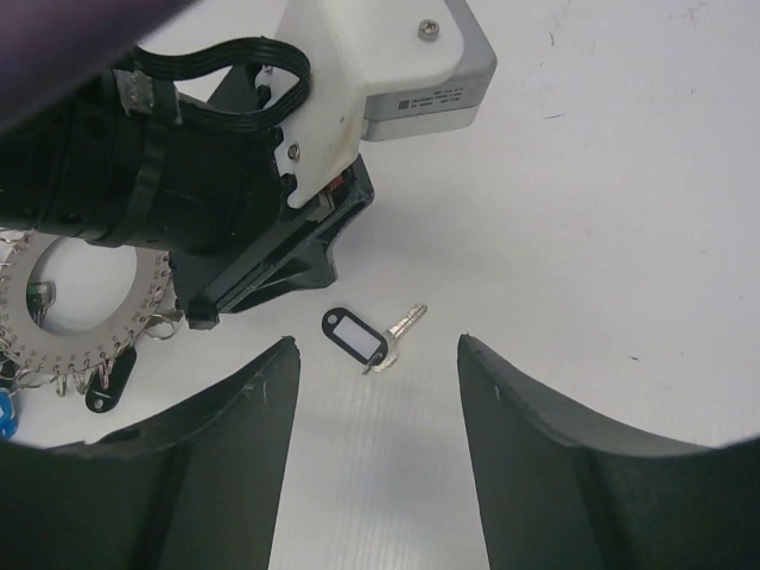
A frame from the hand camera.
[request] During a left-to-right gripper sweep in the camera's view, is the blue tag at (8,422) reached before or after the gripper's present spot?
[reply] Before.
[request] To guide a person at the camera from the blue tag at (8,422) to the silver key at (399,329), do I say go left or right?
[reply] Right.
